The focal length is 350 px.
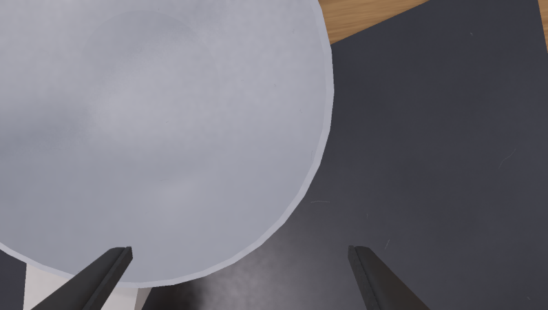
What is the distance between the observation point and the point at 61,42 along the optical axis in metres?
0.171

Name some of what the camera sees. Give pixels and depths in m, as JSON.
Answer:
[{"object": "bowl", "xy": [157, 130], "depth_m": 0.187}]

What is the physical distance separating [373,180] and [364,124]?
3.4cm

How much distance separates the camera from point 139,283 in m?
0.159

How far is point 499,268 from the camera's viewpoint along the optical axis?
0.726 ft

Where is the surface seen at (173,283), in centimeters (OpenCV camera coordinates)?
(-4.6, 5.9, 15.9)

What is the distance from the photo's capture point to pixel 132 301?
0.172 meters

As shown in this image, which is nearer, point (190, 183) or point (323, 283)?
point (190, 183)

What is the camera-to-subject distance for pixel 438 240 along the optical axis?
0.703 ft

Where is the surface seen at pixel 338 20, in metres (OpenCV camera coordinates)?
(0.033, -0.069, 0.176)

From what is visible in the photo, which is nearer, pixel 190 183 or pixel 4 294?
pixel 190 183

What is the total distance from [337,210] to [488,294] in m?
0.121

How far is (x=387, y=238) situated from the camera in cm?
21.3

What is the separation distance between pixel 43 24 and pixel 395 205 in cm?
20.9

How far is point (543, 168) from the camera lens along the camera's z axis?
201 millimetres

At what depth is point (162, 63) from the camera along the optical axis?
0.177 meters

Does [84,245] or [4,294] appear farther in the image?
[4,294]

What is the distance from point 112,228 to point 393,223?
159 mm
